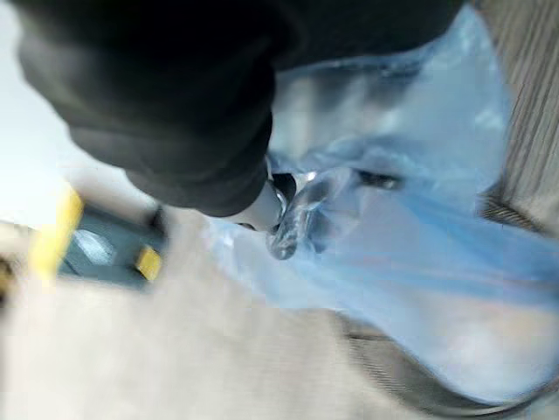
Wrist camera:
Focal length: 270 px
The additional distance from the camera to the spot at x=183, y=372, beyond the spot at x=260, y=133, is 73.0cm.
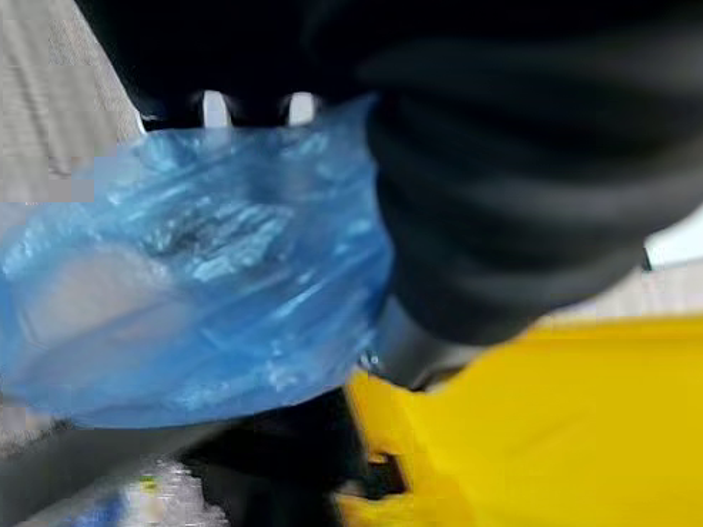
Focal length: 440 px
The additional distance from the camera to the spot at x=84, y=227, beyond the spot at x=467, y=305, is 2.4cm.
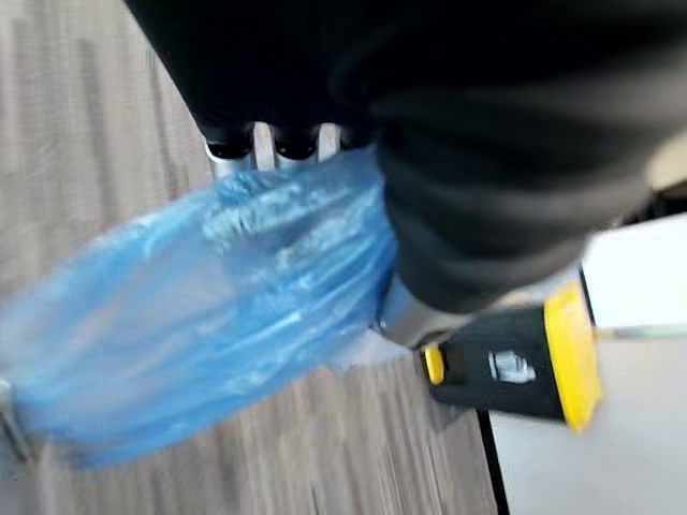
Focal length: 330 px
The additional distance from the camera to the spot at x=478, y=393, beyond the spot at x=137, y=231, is 91.6cm.
